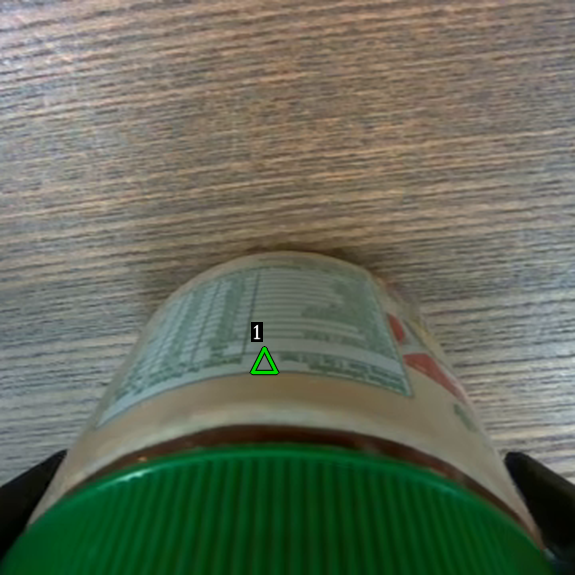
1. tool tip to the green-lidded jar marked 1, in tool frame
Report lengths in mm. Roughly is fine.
left: 3 mm, up: 36 mm, back: 16 mm
